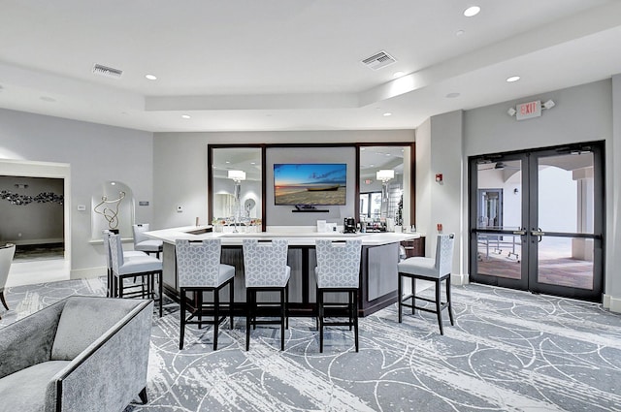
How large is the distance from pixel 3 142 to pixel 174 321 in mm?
4519

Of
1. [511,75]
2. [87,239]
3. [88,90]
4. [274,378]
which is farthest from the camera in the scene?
[87,239]

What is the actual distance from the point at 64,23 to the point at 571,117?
6.23 m

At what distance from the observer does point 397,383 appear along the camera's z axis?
2203mm

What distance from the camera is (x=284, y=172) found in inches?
236

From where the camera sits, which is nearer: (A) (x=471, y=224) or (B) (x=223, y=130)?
(A) (x=471, y=224)

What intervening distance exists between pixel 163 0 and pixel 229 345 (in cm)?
326

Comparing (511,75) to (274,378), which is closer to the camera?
(274,378)

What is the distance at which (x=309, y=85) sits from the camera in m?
4.44

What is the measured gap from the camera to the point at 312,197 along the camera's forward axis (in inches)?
236

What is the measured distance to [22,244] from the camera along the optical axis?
966 cm

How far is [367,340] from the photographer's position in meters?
2.89

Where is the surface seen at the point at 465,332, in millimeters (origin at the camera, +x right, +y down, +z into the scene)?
(1671, 1362, 3068)

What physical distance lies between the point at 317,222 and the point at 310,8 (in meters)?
3.84

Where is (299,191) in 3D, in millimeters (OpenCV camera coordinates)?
(-236, -307, 6004)

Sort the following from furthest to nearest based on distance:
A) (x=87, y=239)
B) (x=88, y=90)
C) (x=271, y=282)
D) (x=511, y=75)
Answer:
(x=87, y=239), (x=88, y=90), (x=511, y=75), (x=271, y=282)

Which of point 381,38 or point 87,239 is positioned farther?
point 87,239

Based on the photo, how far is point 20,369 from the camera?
1.66 meters

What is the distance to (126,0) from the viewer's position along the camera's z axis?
2.54 meters

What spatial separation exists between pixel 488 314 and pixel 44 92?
6767mm

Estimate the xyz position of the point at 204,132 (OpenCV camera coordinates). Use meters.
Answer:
(-2.30, -1.60, 6.16)

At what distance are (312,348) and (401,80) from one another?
12.2 ft

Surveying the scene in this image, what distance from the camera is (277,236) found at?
496 centimetres
